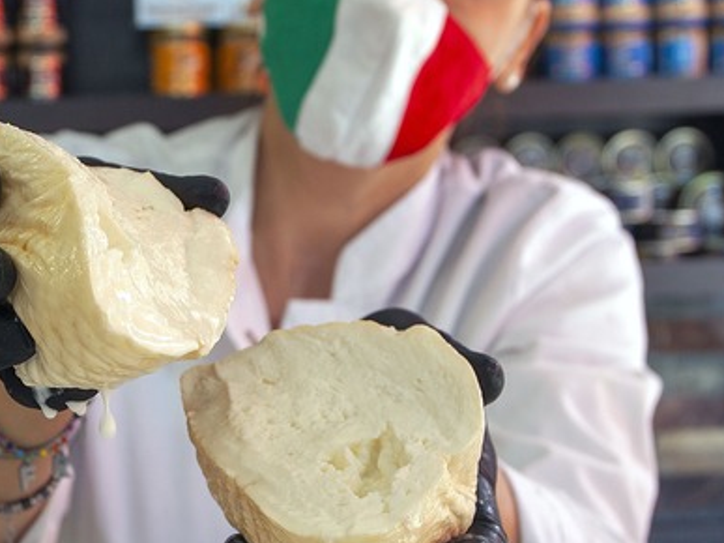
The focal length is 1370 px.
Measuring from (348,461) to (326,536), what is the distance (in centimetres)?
8

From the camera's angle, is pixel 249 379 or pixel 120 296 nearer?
pixel 120 296

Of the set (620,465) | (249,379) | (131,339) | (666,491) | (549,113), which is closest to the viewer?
(131,339)

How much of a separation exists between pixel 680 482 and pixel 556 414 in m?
1.39

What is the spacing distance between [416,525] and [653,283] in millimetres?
1463

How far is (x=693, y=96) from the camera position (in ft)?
7.19

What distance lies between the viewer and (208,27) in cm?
217

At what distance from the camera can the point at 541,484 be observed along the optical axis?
127 centimetres

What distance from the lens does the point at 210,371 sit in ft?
2.97

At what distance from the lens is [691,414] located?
2.59m

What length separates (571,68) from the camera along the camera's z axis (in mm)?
2171

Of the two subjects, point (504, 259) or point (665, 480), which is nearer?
point (504, 259)

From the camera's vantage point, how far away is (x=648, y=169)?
233cm

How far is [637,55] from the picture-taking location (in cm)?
220

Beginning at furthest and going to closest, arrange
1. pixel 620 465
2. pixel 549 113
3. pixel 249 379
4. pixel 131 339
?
1. pixel 549 113
2. pixel 620 465
3. pixel 249 379
4. pixel 131 339

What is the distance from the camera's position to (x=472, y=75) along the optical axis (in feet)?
4.41

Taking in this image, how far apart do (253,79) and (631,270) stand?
80 centimetres

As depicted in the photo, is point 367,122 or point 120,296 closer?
point 120,296

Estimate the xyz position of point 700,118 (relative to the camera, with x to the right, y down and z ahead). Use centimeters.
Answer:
(57, -26, 245)

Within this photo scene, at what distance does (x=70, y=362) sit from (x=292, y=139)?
2.33ft

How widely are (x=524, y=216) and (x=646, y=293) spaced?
83 cm

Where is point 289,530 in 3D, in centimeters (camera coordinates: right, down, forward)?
(-4, 15, 81)

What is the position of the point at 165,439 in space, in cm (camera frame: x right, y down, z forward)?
(-20, 17, 136)
